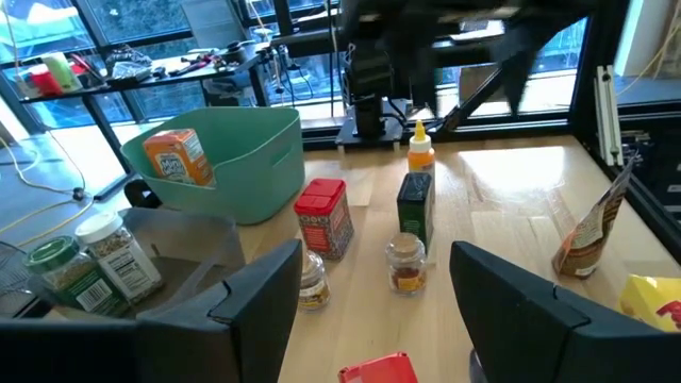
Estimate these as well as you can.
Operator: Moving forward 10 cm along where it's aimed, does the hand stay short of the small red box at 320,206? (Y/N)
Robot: Y
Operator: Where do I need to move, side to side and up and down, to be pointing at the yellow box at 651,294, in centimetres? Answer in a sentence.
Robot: To center the yellow box at 651,294 on the tool axis, the gripper moves 15.7 cm right and 5.9 cm down.
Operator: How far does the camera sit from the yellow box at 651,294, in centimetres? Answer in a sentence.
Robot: The distance between the lens and the yellow box at 651,294 is 18.5 cm.
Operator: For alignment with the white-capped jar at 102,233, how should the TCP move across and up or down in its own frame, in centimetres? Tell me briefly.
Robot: Go 27.2 cm left and 11.0 cm down.
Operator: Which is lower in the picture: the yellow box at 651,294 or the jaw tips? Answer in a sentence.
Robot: The yellow box at 651,294 is lower in the picture.
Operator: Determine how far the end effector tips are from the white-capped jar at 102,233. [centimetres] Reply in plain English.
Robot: Distance from the fingertips to the white-capped jar at 102,233: 37.7 cm.
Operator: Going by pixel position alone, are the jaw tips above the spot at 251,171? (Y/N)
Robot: N.
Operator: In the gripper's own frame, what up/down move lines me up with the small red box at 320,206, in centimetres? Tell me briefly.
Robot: It's 8.9 cm down.
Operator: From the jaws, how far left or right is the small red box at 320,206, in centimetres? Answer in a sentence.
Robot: The lateral offset of the small red box at 320,206 from the gripper fingertips is 3.7 cm left.
